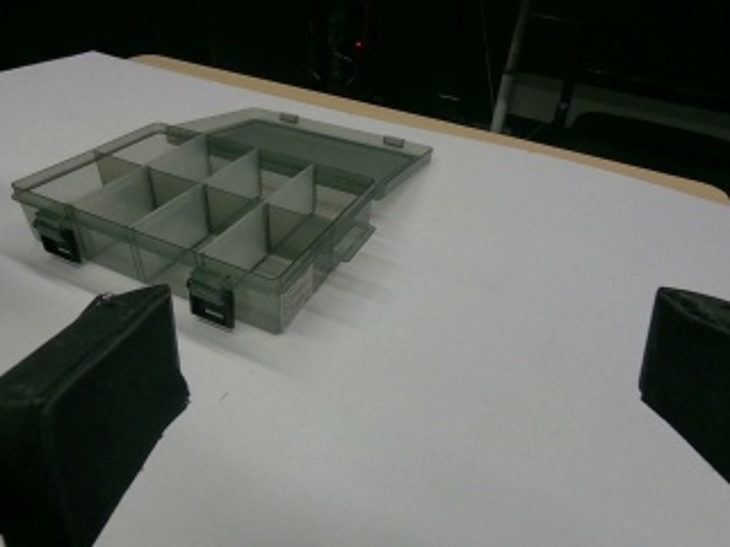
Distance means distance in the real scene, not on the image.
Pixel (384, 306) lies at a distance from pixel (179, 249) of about 12.2 cm.
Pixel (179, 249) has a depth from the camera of 26.6 cm.
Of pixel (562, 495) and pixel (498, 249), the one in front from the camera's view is pixel (562, 495).
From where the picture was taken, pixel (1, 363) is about 24.8 cm away.
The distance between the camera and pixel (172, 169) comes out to 36.2 cm.
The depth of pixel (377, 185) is 34.9 cm.
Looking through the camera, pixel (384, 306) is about 30.2 cm away.
